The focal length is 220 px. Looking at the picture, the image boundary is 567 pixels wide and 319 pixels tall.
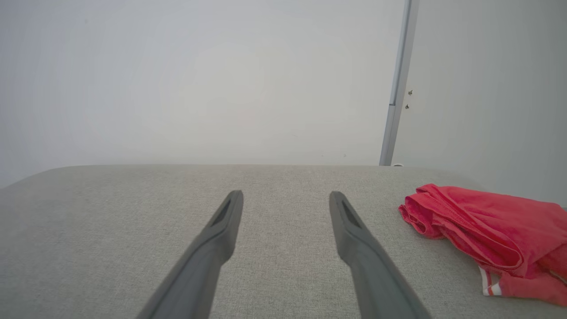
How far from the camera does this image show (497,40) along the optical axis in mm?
528

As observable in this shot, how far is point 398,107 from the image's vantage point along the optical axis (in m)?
0.60

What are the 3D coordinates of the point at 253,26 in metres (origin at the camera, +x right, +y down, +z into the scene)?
(-0.070, -0.322, 0.523)

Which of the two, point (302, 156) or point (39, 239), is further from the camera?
point (302, 156)

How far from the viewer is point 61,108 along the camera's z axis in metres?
0.66

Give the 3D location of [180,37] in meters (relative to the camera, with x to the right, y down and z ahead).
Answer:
(-0.255, -0.310, 0.546)

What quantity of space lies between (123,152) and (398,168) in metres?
0.80

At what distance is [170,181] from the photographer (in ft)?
1.40

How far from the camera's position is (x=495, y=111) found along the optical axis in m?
0.60

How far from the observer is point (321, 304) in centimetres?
20.6

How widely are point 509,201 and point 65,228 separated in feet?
2.06

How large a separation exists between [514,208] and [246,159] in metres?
0.58

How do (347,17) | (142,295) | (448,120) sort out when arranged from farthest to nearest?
(448,120) → (347,17) → (142,295)

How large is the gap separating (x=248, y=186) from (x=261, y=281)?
0.597 feet

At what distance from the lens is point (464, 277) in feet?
0.73

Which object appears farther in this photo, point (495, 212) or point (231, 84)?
point (231, 84)

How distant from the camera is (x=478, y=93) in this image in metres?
0.59
